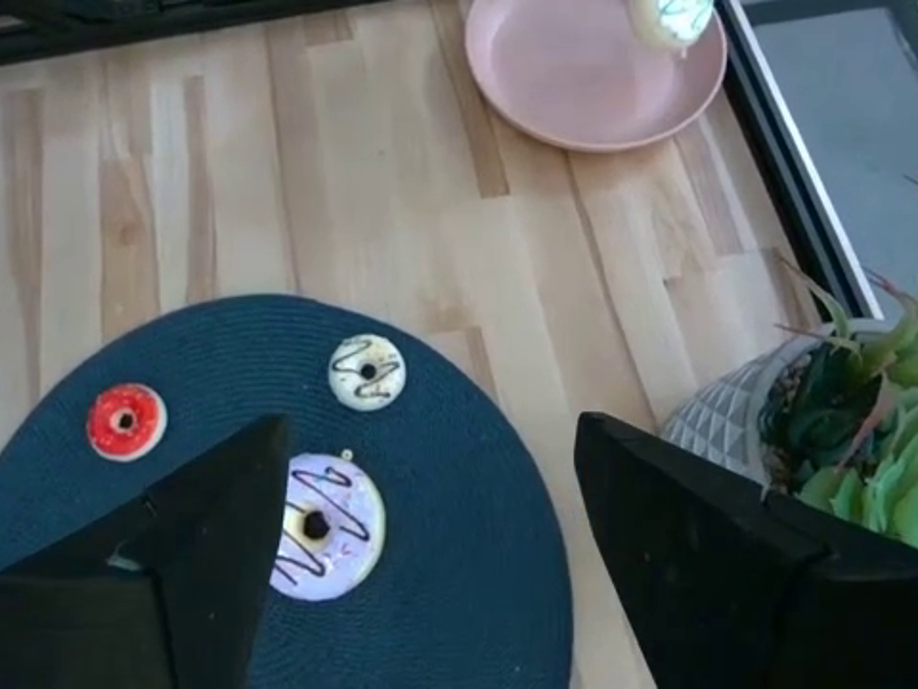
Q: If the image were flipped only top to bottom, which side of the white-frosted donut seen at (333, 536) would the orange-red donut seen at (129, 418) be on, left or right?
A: Left
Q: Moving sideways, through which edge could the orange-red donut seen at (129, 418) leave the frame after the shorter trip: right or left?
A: Left
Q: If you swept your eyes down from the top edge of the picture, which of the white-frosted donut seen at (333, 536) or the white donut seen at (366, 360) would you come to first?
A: The white donut
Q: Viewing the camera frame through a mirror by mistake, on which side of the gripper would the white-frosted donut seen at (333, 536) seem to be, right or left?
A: Right
